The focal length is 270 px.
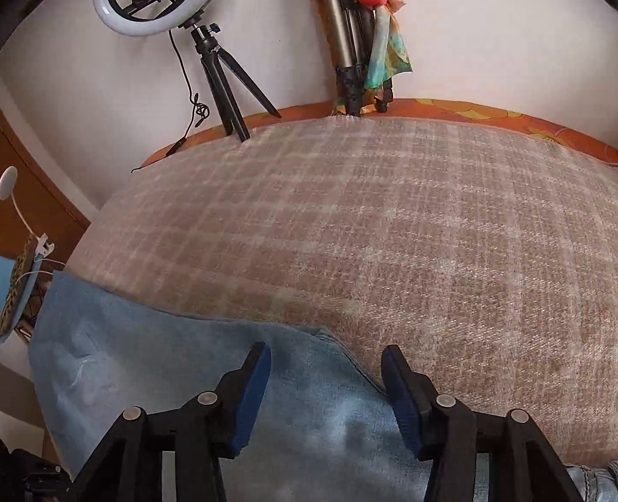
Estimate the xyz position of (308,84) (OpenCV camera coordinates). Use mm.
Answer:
(-4, -271, 372)

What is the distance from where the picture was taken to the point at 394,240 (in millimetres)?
177

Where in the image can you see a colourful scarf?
[380,49]

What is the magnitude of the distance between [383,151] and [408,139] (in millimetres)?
35

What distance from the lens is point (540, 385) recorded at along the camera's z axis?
0.09 m

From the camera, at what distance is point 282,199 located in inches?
9.58

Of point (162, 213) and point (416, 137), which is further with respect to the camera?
point (162, 213)

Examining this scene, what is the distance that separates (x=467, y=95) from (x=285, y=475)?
440 millimetres

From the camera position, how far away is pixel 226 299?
19.1 centimetres

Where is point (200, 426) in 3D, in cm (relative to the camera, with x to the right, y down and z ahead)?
(-3.2, 4.8, 5.8)

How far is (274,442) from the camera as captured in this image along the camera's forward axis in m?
0.10

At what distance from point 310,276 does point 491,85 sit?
1.148ft

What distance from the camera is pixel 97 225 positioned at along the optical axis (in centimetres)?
48.0

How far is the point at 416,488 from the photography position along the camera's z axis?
0.250 ft

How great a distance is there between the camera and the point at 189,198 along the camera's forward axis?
1.033 feet

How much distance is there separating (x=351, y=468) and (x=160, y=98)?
0.71 metres

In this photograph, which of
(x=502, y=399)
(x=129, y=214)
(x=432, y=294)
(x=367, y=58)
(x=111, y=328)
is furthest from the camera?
(x=129, y=214)

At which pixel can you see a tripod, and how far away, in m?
[216, 66], 0.298 m

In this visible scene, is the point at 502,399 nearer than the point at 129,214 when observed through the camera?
Yes
